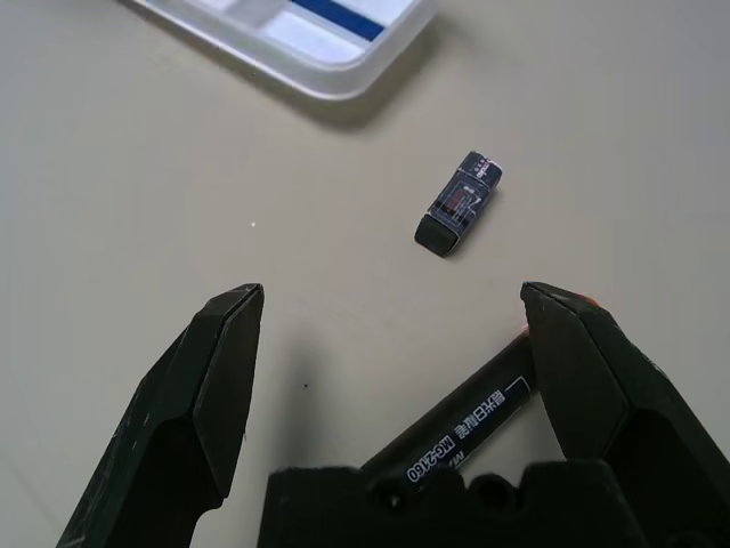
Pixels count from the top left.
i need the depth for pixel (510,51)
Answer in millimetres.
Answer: 220
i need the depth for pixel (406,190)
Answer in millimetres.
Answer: 183
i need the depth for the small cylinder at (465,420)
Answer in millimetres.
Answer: 138
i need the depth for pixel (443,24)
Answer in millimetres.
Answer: 223
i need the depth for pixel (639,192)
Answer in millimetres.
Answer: 194
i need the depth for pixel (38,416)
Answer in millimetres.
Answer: 136
